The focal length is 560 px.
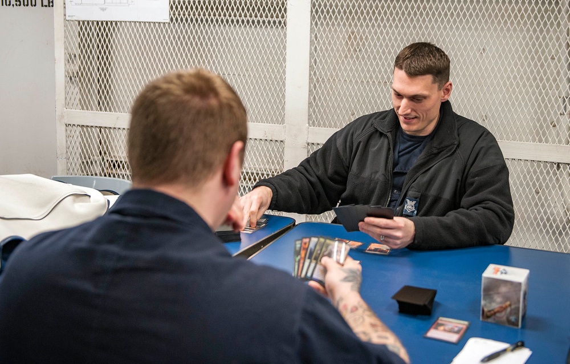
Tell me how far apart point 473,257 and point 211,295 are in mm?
1477

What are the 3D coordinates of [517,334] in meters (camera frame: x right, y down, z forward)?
(0.62, 0.41, 1.49)

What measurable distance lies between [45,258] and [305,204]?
192 cm

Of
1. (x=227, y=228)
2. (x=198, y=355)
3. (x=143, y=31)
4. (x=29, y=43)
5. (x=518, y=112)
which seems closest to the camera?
(x=198, y=355)

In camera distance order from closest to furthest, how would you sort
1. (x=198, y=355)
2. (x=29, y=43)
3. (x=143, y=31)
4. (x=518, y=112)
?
1. (x=198, y=355)
2. (x=518, y=112)
3. (x=143, y=31)
4. (x=29, y=43)

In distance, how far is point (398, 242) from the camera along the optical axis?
2064 mm

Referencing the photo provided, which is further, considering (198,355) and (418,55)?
(418,55)

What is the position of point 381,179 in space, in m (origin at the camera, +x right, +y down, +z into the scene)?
(0.46, -0.01, 2.62)

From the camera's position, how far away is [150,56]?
3.73 m

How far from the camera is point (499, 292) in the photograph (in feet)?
5.05

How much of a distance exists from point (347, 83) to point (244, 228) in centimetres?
140

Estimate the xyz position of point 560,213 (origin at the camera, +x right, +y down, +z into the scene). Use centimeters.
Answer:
(153, 18, 309)

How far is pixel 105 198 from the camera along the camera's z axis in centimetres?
214

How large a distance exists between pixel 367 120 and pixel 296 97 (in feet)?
2.38

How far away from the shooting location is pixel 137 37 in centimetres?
374

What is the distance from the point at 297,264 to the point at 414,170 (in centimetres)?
103

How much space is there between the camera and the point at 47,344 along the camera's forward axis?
898 mm

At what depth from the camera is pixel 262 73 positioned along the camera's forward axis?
3.54 metres

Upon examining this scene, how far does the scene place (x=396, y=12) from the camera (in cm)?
323

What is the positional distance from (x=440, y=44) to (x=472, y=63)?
21 cm

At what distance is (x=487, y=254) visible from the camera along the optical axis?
6.95 feet

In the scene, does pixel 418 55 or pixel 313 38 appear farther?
pixel 313 38

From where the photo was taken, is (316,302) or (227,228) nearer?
(316,302)
